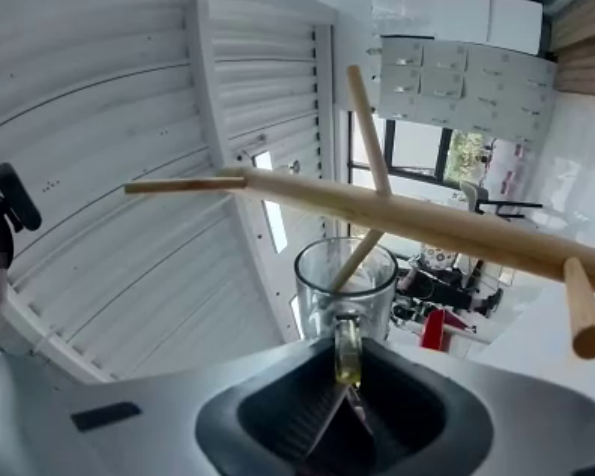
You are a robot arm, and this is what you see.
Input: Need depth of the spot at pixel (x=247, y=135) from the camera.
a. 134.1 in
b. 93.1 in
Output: b
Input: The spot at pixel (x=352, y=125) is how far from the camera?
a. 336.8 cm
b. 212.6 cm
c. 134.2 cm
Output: a
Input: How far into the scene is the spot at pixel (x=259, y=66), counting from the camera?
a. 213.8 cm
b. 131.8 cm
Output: a
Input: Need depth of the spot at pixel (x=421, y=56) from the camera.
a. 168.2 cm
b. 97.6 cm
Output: a
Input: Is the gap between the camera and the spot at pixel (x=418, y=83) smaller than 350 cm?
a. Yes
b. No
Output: a
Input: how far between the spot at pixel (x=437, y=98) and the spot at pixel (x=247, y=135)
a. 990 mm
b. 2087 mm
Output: b
